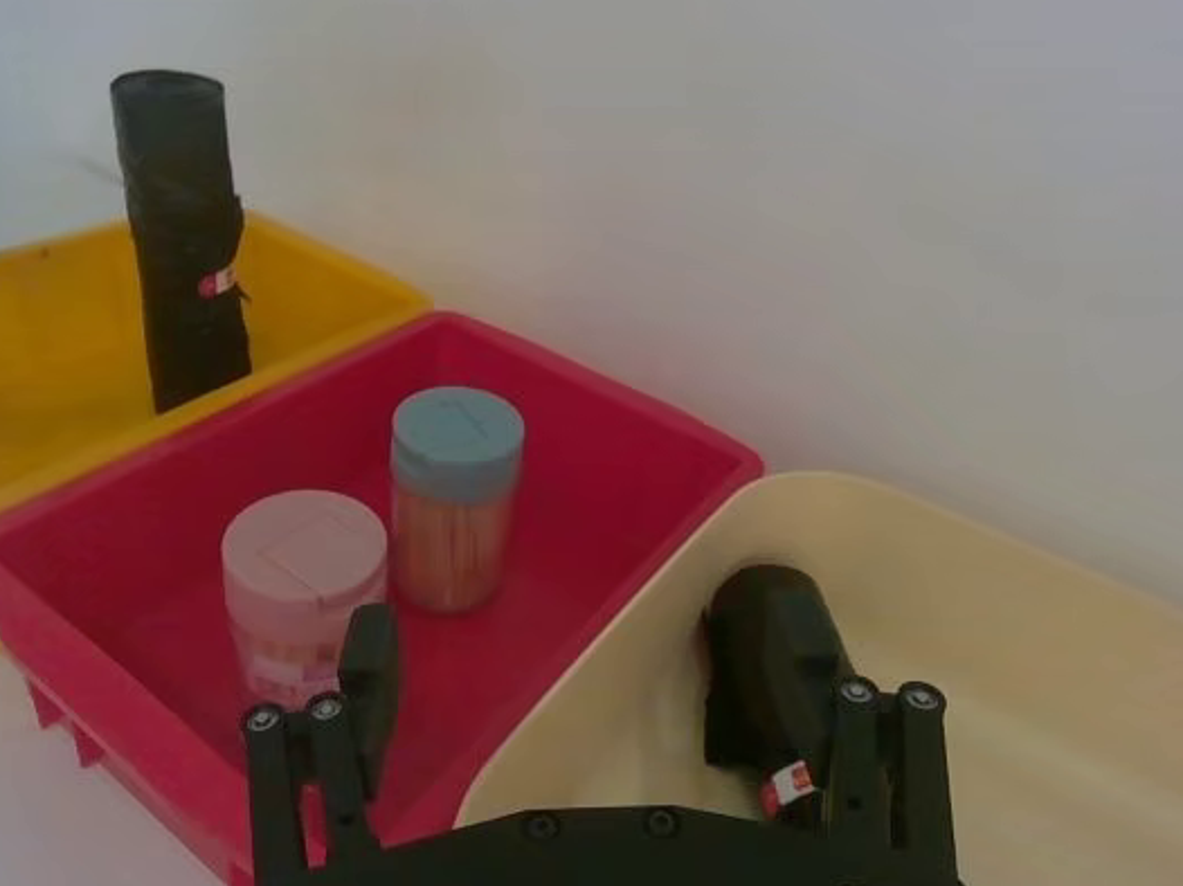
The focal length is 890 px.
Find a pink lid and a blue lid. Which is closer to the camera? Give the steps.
Pink lid: at (304, 554), depth: about 26.8 cm
Blue lid: at (455, 435), depth: about 32.9 cm
Depths: 26.8 < 32.9
Closer: pink lid
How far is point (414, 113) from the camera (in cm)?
47.9
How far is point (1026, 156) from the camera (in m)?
0.319
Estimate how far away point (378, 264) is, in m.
0.540
